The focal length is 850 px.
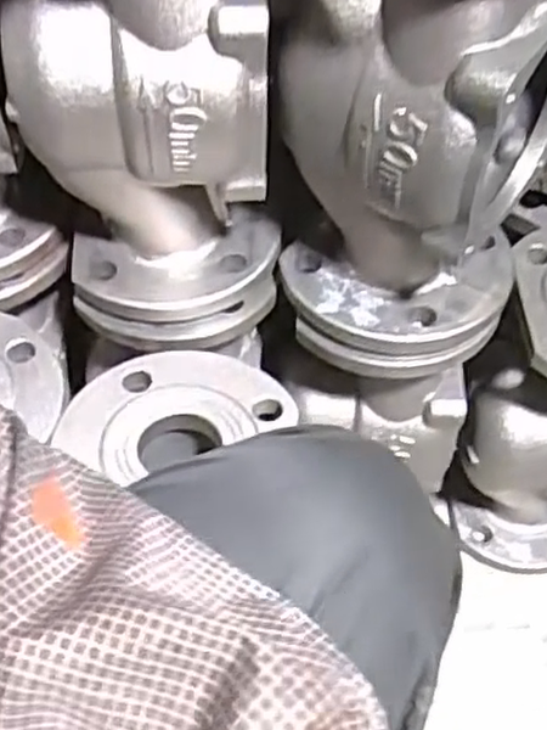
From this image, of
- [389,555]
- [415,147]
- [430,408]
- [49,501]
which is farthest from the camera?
[430,408]

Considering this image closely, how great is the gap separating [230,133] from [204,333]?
0.15m

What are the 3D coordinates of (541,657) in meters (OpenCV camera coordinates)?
(0.232, 0.253, 0.718)

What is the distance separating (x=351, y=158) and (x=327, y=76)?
0.04 metres

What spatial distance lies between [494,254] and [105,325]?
27.2 cm

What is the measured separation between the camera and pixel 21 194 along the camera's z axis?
0.63 metres

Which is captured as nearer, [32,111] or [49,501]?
[49,501]

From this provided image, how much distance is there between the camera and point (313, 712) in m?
0.19

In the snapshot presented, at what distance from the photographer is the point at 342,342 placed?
56.9 centimetres

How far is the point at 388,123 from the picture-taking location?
454 mm

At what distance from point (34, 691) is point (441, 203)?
369mm

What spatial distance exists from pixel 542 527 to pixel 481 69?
0.47 m

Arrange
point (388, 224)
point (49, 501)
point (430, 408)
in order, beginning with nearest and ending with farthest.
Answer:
point (49, 501)
point (388, 224)
point (430, 408)

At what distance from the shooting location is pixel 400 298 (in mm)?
574

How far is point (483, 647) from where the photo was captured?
0.72 meters

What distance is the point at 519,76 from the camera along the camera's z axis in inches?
16.90

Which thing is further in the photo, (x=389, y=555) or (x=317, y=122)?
(x=317, y=122)

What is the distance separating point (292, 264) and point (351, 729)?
0.44 metres

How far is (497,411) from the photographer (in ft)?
2.16

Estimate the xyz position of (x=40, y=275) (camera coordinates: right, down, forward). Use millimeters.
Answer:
(-163, -60, 608)

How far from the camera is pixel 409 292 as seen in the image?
1.890ft

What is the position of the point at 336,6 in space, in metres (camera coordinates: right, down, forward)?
(0.032, -0.183, 0.470)
